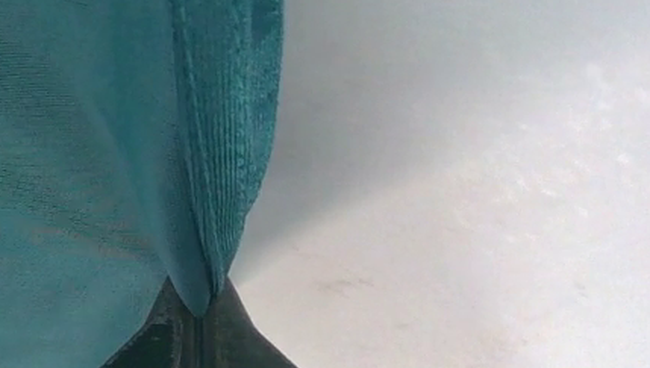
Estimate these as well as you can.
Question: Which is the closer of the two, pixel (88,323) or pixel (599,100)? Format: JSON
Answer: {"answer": "pixel (599,100)"}

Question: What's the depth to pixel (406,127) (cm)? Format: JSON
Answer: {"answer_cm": 11.7}

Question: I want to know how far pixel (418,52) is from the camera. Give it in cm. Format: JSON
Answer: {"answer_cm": 10.6}

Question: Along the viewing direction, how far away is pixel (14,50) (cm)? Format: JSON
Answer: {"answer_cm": 10.3}

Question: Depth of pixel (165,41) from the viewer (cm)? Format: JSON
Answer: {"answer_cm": 10.1}

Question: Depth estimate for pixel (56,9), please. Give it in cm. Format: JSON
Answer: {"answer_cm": 9.8}

